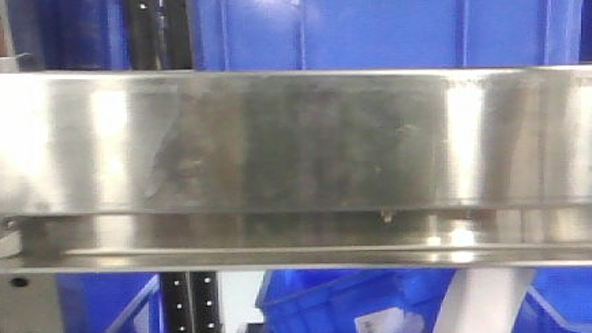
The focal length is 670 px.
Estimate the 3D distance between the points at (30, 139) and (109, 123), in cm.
4.0
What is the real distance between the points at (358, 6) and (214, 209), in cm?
30.7
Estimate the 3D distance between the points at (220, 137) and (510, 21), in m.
0.337
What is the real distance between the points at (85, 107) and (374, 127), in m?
0.138
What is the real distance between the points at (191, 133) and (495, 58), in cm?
33.4
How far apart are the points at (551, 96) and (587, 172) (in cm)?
4.1
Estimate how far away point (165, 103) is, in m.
0.317
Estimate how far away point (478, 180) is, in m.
0.326
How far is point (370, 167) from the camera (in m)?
0.326
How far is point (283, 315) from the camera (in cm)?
98.1
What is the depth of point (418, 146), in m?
0.323
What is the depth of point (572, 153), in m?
0.325
